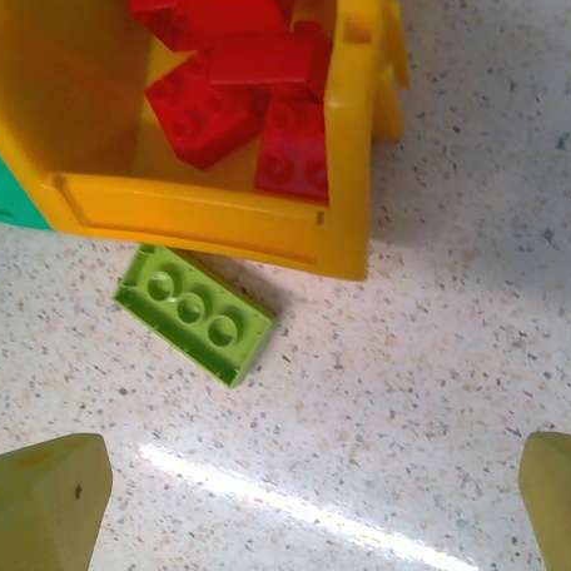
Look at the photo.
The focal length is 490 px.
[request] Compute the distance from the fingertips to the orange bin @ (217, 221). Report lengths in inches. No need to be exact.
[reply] ~3 inches
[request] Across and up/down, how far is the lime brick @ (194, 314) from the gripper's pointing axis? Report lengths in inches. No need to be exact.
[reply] 2 inches left / 1 inch down
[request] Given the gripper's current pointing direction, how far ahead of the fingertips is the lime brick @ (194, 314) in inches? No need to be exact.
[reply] ~4 inches
